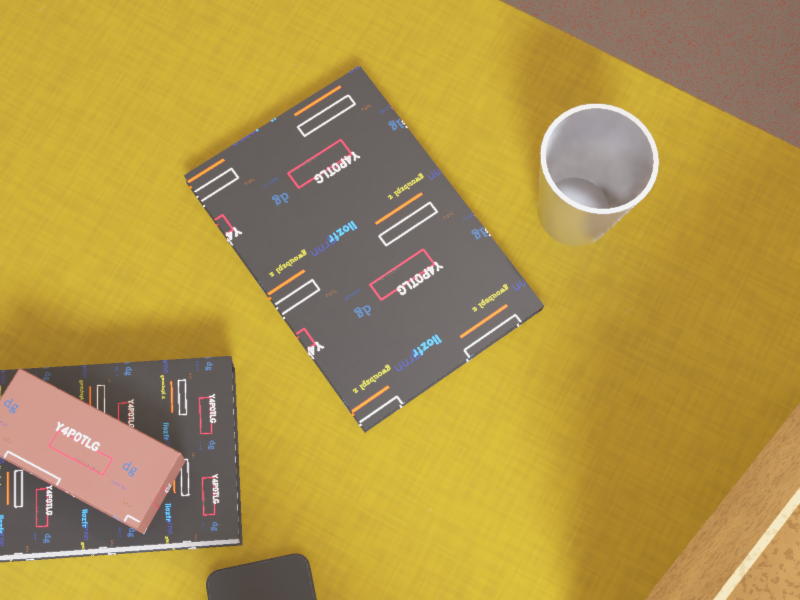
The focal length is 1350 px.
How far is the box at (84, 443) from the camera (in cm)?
83.2
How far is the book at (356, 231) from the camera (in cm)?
97.3
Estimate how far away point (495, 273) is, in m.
0.936
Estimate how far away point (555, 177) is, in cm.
95.8
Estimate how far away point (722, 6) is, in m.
1.945
